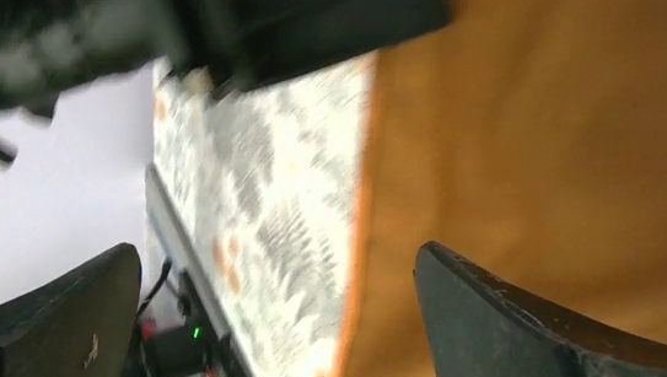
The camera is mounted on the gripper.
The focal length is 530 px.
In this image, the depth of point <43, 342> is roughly 3.3in.
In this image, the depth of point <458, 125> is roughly 8.2in.
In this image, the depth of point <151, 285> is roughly 34.4in.
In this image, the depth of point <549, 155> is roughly 7.0in.
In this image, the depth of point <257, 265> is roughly 17.5in.
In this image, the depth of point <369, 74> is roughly 9.6in.
